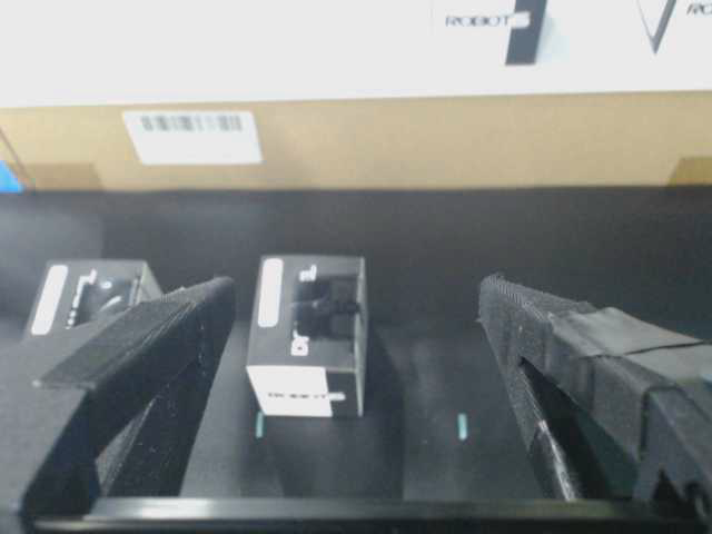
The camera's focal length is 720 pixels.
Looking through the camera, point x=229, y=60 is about 13.8 inches away.
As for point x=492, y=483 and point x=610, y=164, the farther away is point x=610, y=164.
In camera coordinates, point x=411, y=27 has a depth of 13.7 inches.
